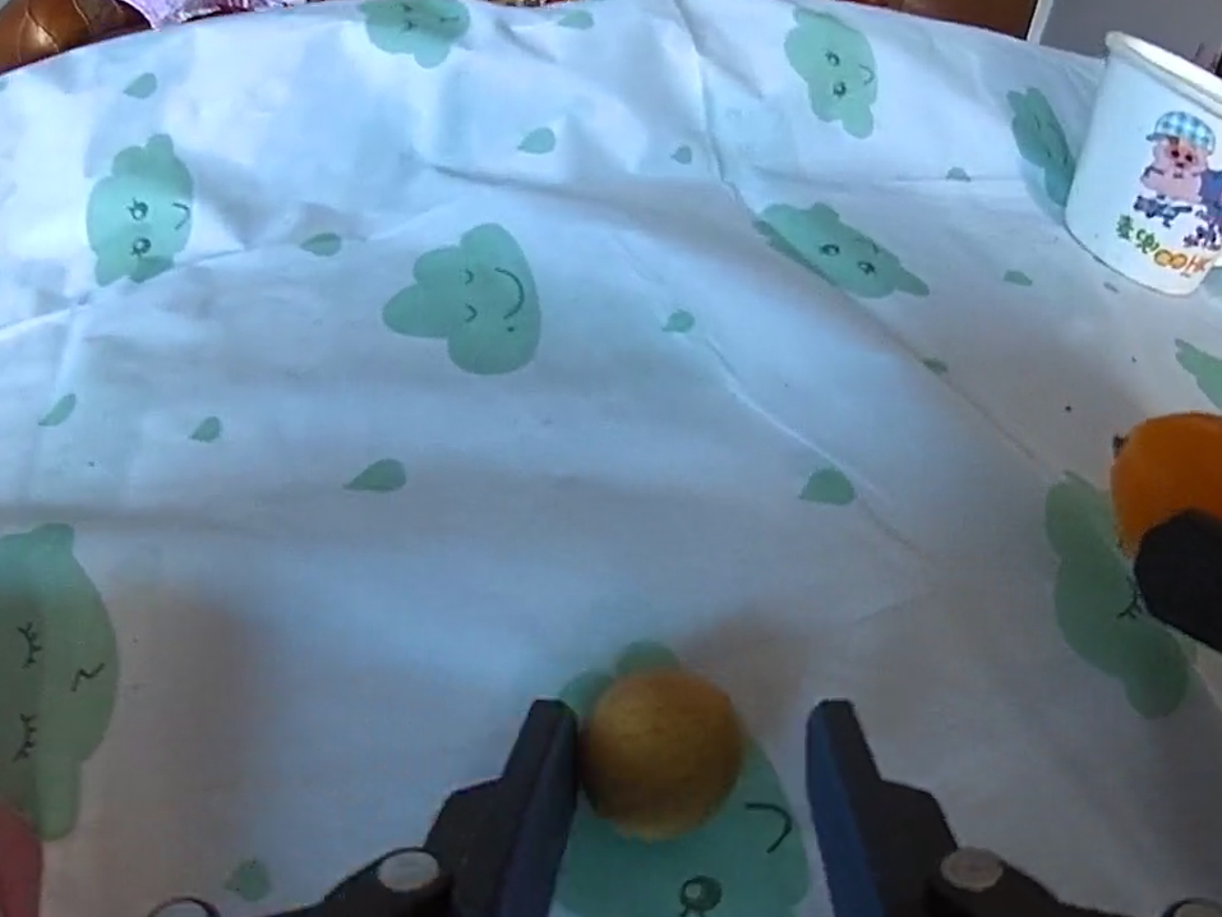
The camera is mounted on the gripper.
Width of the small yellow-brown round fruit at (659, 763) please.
0.024 m
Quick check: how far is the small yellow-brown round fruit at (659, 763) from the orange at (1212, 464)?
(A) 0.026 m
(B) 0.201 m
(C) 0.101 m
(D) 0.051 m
(C) 0.101 m
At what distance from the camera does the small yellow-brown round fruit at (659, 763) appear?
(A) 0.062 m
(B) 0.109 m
(B) 0.109 m
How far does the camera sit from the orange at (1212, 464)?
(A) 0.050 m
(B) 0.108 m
(B) 0.108 m
